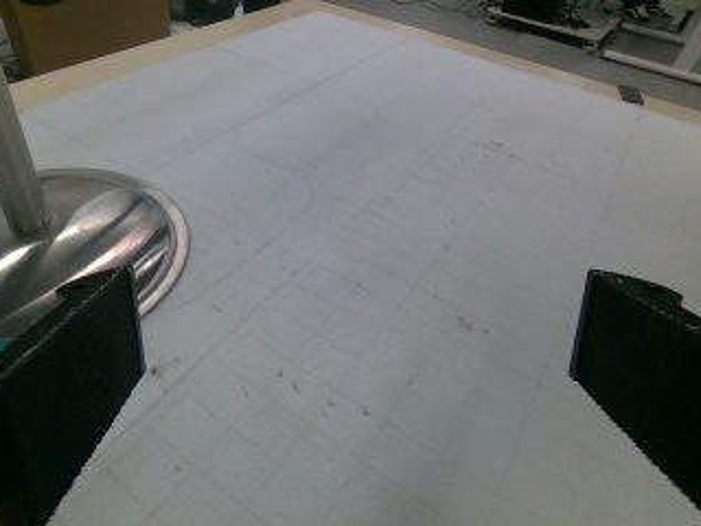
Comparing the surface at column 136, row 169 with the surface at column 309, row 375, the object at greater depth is the surface at column 136, row 169.
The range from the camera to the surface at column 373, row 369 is 21.1 cm.
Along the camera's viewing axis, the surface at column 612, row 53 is 255.0 cm out.
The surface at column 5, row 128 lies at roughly 18.4 cm from the camera.
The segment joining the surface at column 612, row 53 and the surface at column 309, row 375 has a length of 293.1 cm.
